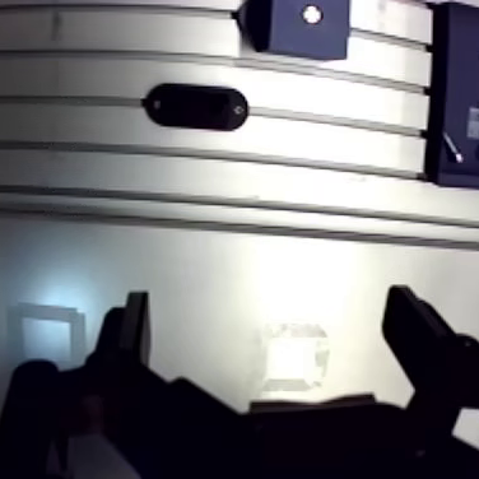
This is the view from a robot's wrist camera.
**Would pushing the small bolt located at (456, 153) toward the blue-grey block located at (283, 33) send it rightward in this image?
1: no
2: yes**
1

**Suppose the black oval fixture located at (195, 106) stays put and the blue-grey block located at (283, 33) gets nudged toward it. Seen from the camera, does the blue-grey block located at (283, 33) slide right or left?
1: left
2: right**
1

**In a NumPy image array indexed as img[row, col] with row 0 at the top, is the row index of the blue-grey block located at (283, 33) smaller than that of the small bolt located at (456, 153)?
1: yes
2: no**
1

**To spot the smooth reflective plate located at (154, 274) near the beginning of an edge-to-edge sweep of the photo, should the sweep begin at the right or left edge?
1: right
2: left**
2

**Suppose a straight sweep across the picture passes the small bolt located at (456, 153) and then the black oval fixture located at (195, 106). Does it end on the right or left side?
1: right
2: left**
2

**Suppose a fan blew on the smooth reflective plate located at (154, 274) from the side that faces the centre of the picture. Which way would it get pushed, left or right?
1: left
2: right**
1

